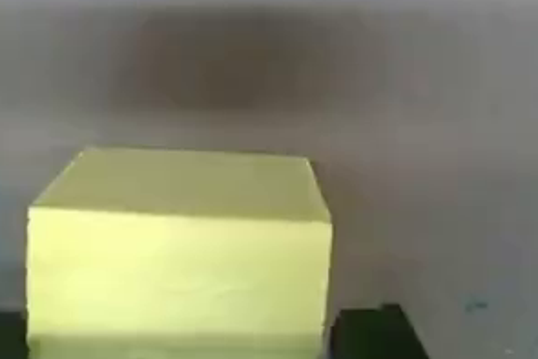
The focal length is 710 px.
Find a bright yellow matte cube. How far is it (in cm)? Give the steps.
Position in the image: (177, 265)
Edges: (28, 309), (321, 325)
Span in the image = sqrt((321 - 28)^2 + (325 - 309)^2) = 293 px
Real span: about 5.8 cm
Distance = focal length * real span / span in the image = 710 * 5.8 / 293 = 14.1 cm
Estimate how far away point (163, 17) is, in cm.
19.4
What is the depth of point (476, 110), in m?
0.20
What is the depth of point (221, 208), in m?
0.14
